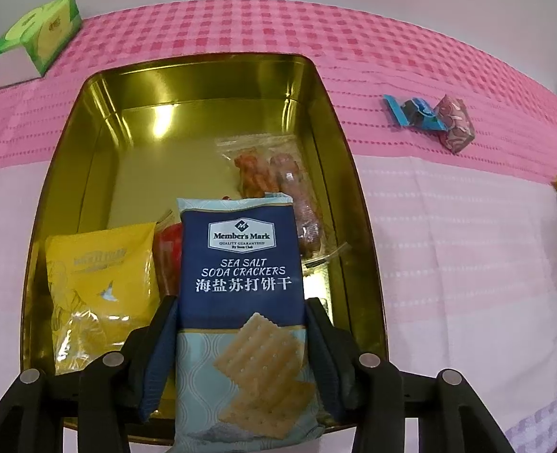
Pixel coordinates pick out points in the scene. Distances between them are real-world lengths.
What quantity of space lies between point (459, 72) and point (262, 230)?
0.399m

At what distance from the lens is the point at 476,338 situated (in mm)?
170

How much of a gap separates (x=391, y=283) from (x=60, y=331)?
0.640ft

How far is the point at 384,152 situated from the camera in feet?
0.747

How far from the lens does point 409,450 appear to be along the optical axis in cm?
13.6

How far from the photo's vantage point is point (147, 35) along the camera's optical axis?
0.275m

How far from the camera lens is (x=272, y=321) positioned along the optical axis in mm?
104

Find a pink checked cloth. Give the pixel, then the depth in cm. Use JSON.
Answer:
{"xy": [429, 238], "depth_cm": 20.0}

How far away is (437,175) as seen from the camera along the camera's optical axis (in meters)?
0.226

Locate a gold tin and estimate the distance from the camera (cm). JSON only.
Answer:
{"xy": [81, 171], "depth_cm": 16.9}

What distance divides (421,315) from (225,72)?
22.5cm

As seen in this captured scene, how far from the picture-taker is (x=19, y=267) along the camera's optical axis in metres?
0.152

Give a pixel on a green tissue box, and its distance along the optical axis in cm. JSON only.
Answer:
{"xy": [34, 40], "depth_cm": 19.8}

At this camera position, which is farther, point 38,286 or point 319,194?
point 319,194

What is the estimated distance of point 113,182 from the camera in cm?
18.6

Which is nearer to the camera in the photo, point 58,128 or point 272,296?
point 272,296

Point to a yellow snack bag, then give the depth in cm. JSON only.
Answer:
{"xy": [100, 290], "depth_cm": 11.6}

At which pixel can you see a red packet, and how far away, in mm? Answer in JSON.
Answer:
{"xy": [169, 257], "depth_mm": 131}

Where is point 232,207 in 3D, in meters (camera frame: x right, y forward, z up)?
(-0.020, 0.126, 0.008)

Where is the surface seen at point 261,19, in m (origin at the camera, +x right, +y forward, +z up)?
(-0.012, 0.304, 0.261)

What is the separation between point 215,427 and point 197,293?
0.169ft

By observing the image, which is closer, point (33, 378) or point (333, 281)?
point (33, 378)
